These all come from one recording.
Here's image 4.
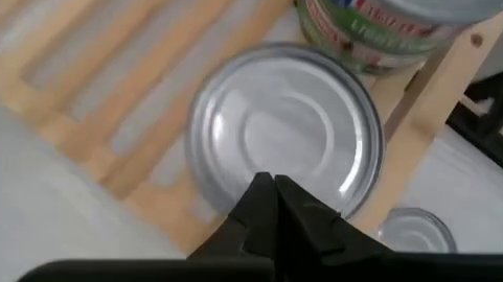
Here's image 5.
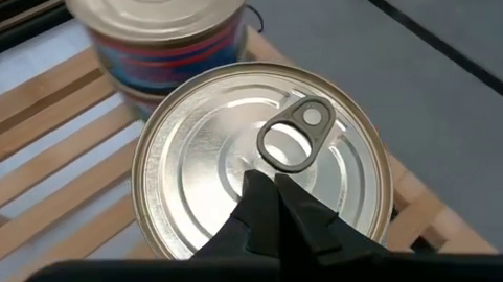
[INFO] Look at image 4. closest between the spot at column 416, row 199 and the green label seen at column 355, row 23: the green label seen at column 355, row 23
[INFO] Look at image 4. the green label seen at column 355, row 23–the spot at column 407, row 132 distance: 0.076 m
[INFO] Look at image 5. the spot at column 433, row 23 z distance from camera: 1.700 m
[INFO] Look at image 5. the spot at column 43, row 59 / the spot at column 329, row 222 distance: 0.482 m
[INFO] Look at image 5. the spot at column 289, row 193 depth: 0.089 m
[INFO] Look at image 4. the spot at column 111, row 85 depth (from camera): 0.177 m
